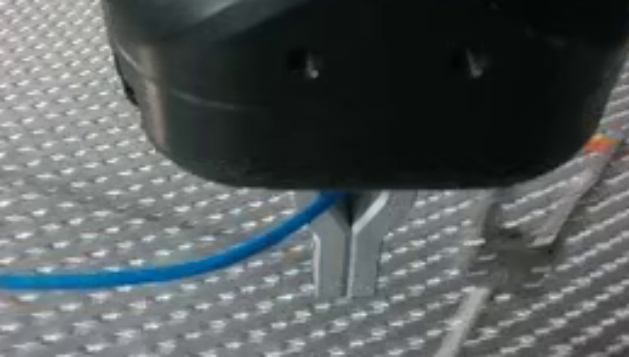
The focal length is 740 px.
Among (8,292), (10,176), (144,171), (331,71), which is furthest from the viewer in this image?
(144,171)

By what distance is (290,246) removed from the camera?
16.43 inches

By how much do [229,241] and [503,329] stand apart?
0.157 m

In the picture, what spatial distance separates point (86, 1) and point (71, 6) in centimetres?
1.6

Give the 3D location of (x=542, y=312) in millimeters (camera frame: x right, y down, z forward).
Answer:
(128, 75, 415)

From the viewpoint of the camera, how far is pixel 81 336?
1.100 feet

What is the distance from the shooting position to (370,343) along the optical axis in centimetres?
36.9

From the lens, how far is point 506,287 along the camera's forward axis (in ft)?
0.854

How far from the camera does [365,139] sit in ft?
0.315

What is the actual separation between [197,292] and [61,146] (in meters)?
0.142

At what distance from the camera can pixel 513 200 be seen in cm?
49.9

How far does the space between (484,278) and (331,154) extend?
17.3 centimetres

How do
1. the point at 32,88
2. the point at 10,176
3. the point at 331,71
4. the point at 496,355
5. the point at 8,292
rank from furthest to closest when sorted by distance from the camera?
the point at 32,88 > the point at 10,176 > the point at 496,355 > the point at 8,292 > the point at 331,71

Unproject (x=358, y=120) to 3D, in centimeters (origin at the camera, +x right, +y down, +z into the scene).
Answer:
(0.5, -0.7, 9.4)

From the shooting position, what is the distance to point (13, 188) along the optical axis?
40.8 cm

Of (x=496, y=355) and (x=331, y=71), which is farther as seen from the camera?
(x=496, y=355)

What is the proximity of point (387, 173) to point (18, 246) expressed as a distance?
31.9cm

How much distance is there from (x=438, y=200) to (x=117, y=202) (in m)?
0.204

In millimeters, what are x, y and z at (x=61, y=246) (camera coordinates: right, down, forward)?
(-133, 36, 382)

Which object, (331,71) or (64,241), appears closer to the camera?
(331,71)

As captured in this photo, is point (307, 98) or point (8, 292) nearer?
point (307, 98)

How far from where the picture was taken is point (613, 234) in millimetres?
490

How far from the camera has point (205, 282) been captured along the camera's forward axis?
0.381 metres
